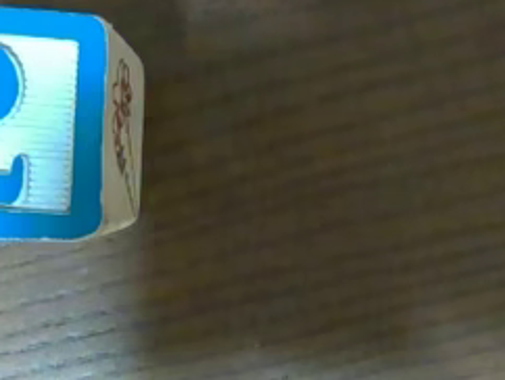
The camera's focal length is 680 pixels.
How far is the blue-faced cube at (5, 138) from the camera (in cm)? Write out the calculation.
True size ≈ 3.0 cm
Opposite edges: (1, 239), (11, 9)
Size in the image = sqrt((11 - 1)^2 + (239 - 9)^2) = 230 px
Distance from the camera = focal length * true size / size in the image = 680 * 3.0 / 230 = 8.9 cm
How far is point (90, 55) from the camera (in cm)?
8.8
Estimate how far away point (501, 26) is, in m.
0.12
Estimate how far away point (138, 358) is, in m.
0.12
